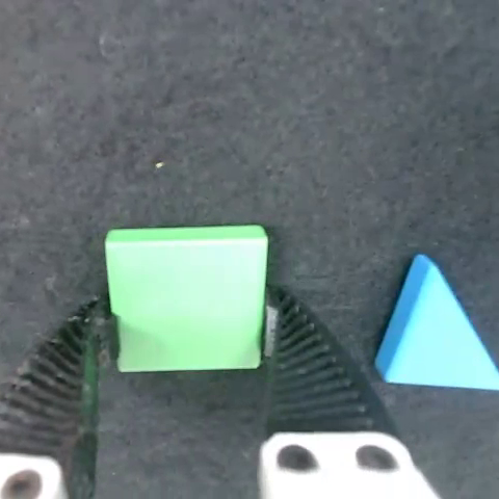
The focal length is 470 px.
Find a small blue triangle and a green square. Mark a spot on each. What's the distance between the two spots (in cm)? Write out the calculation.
Small blue triangle: at (435, 333), depth ≈ 12.1 cm
Green square: at (185, 276), depth ≈ 10.5 cm
Gap in the image plane ≈ 6.6 cm
Depth gap = 12.1 − 10.5 = 1.6 cm
Total distance = √(gap in the image plane² + depth gap²) = √(6.6² + 1.6²) = 6.8 cm
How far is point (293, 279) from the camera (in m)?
0.121
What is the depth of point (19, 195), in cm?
10.9
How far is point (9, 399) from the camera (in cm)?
8.9
